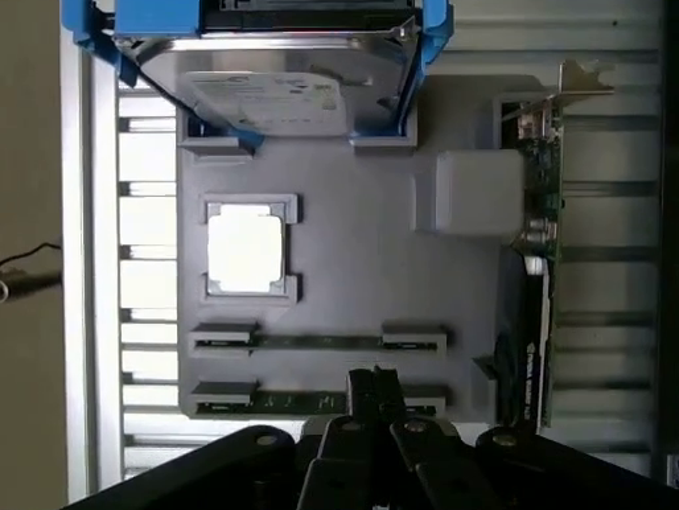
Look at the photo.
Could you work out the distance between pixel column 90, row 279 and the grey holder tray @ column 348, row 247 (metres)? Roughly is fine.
0.17 m
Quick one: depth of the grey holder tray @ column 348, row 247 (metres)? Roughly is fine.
0.31 m
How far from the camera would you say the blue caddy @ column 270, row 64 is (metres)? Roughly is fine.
0.18 m
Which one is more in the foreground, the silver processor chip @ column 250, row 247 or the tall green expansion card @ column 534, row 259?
The tall green expansion card
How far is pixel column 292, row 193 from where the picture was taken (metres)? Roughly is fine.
0.31 m
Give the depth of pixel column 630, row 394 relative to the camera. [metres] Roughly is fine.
0.32 m
